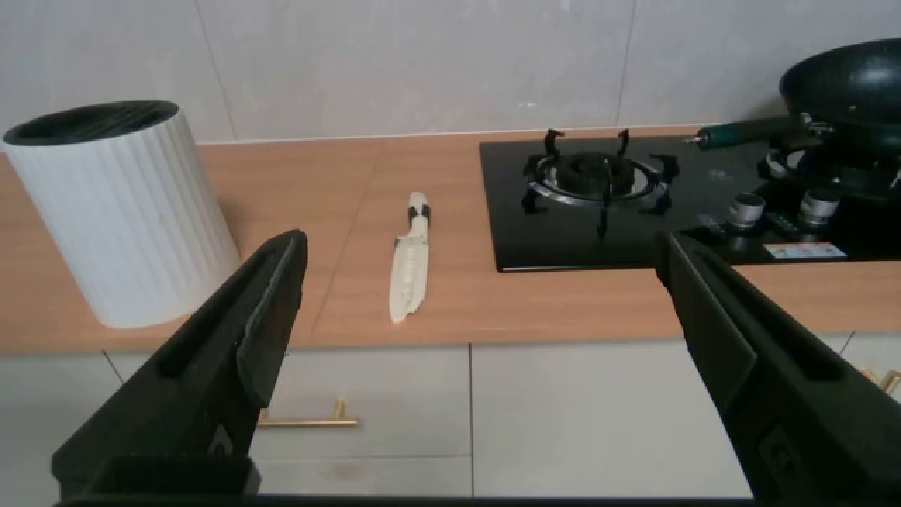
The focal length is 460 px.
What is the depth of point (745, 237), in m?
0.557
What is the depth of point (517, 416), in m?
0.584
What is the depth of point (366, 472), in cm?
66.6
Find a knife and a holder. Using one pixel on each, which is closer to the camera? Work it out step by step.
Knife: at (408, 261), depth ~ 50.8 cm
Holder: at (127, 197), depth ~ 41.0 cm
Compare the depths: 41.0 < 50.8
Answer: holder
